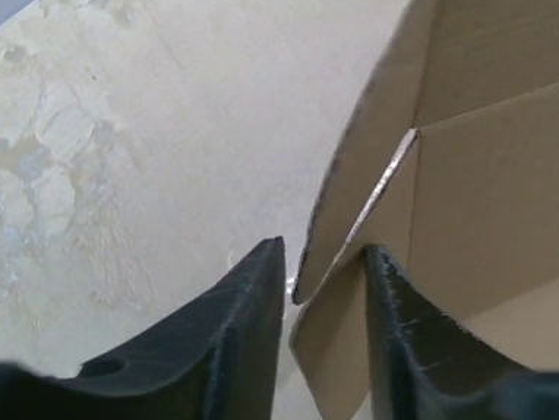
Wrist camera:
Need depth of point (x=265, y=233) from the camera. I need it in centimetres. 36.6cm
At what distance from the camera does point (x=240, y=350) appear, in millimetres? 88mm
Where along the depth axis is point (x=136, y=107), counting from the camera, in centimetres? 38.2cm
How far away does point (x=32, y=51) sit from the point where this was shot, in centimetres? 38.9cm
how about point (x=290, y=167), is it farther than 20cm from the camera Yep
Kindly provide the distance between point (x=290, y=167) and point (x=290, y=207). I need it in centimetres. 2.7cm
